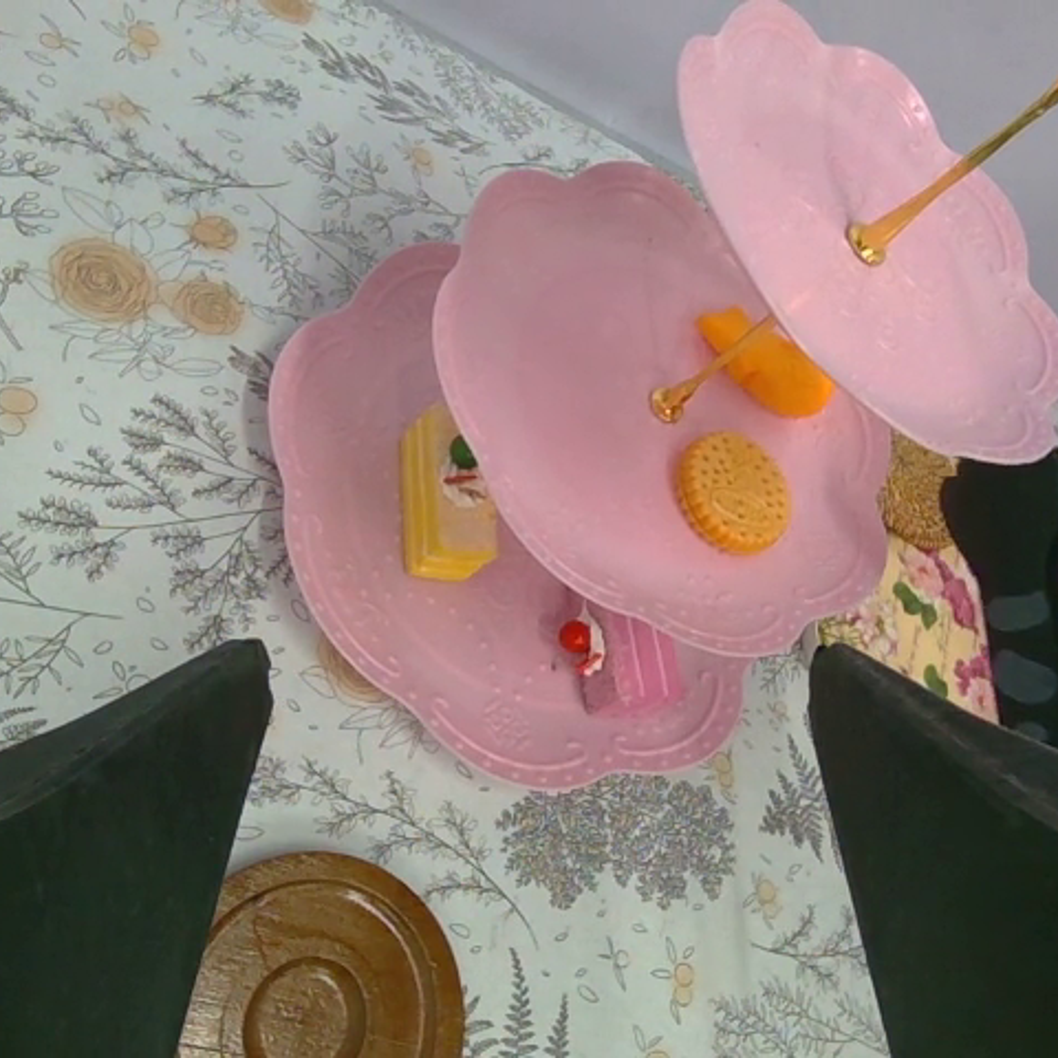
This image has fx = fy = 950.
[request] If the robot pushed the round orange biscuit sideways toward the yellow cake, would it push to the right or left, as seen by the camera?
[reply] left
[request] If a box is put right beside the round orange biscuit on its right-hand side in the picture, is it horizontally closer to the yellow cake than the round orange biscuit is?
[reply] no
